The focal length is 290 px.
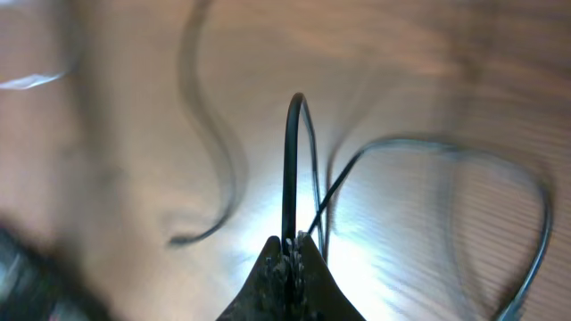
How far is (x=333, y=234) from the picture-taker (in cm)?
24.7

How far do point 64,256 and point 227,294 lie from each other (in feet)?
0.944

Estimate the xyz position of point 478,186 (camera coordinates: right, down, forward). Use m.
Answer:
(0.137, 0.019, 0.201)

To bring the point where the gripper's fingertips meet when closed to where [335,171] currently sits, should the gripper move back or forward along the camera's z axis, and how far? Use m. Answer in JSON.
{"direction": "forward", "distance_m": 0.149}

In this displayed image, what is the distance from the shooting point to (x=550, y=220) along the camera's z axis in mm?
186

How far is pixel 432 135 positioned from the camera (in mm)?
212

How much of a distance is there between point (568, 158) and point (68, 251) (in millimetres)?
558

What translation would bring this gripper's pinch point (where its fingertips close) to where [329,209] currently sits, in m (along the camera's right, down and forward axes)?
(0.040, 0.008, 0.153)

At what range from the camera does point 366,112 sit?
0.758 ft

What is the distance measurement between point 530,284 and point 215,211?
25.9 centimetres

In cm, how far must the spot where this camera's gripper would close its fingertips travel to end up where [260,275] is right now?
2.7

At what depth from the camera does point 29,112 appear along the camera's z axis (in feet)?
1.430

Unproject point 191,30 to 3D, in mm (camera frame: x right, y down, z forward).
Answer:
(-95, -134, 300)

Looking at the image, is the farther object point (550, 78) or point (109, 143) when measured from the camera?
point (109, 143)

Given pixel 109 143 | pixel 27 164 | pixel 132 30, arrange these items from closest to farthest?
pixel 132 30
pixel 109 143
pixel 27 164

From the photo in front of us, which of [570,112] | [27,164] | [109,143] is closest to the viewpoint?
[570,112]

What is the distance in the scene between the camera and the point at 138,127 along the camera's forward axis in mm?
339

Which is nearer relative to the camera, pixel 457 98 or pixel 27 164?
pixel 457 98

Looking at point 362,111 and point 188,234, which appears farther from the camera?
point 188,234

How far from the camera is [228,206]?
291 mm

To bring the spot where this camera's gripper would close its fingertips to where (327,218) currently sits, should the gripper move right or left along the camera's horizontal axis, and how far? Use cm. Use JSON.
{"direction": "right", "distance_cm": 3.9}

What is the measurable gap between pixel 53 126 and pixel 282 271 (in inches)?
18.82

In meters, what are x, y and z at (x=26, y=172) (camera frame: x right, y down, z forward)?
(-0.401, 0.021, 0.448)

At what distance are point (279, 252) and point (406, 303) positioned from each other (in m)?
0.193

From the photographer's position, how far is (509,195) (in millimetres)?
194

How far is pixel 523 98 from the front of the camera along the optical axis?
0.189 m

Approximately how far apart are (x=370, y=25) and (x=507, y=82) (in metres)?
0.103
